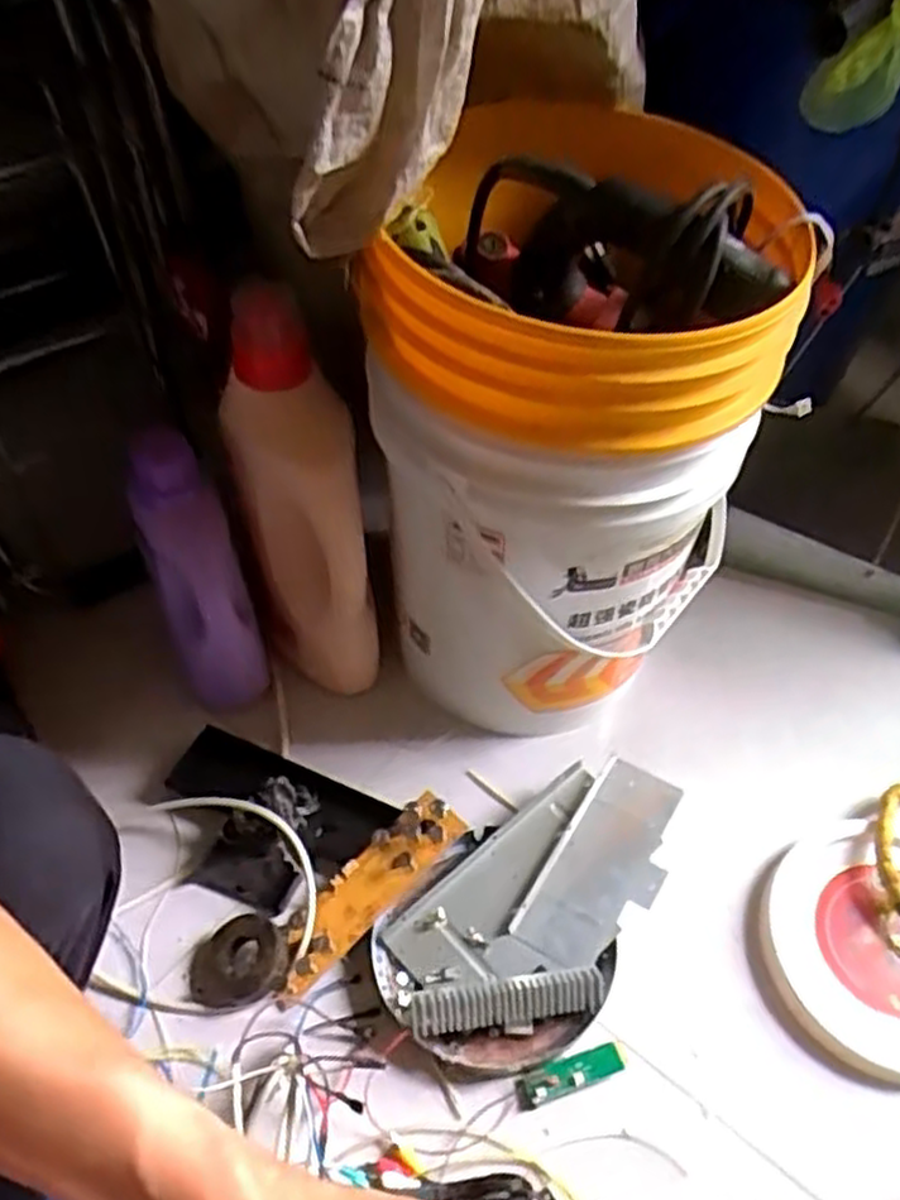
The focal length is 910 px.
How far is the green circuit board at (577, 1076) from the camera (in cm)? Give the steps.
Edges: (516, 1096), (624, 1051)
Real span ≈ 9.3 cm
Span in the image = sqrt((624 - 516)^2 + (1096 - 1051)^2) = 117 px
Depth = focal length * real span / span in the image = 910 * 9.3 / 117 = 72.3 cm
